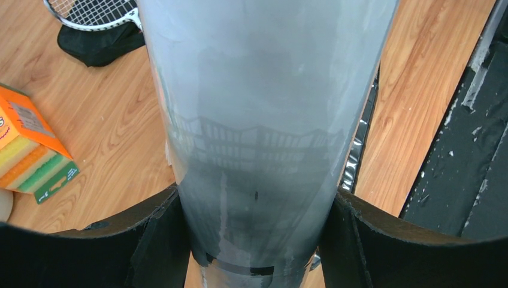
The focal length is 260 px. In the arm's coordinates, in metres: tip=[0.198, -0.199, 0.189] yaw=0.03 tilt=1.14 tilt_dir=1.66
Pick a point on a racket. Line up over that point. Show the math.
Racket: pixel (88, 15)
Spot straight below the gripper: (256, 176)
Gap right in the image ≈ -0.276 m
Gap up in the image ≈ 0.262 m
Image right, in the arm's axes = (cos(yaw), sin(yaw)) = (cos(0.03), sin(0.03)) = (1.000, 0.030)
Image up, in the arm's axes = (-sin(yaw), cos(yaw)) = (-0.030, 1.000)
Move = gap right × image right + gap up × image up = -0.276 × (1.000, 0.030) + 0.262 × (-0.030, 1.000) = (-0.284, 0.254) m
Target = tip + move = (0.198, -0.199) + (-0.284, 0.254) = (-0.086, 0.055) m
Distance to move = √((-0.284)² + 0.254²) = 0.381 m
Lined up already (within 0.02 m)? 0.381 ≥ 0.02, so no
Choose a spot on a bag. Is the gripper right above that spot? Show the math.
Bag: pixel (96, 47)
Spot straight below the gripper: (256, 176)
Gap right in the image ≈ -0.256 m
Gap up in the image ≈ 0.207 m
Image right, in the arm's axes = (cos(yaw), sin(yaw)) = (cos(0.03), sin(0.03)) = (1.000, 0.030)
Image up, in the arm's axes = (-sin(yaw), cos(yaw)) = (-0.030, 1.000)
Move = gap right × image right + gap up × image up = -0.256 × (1.000, 0.030) + 0.207 × (-0.030, 1.000) = (-0.262, 0.199) m
Target = tip + move = (0.198, -0.199) + (-0.262, 0.199) = (-0.064, 0.000) m
Distance to move = √((-0.262)² + 0.199²) = 0.329 m
Lined up (within 0.02 m)? 0.329 ≥ 0.02, so no
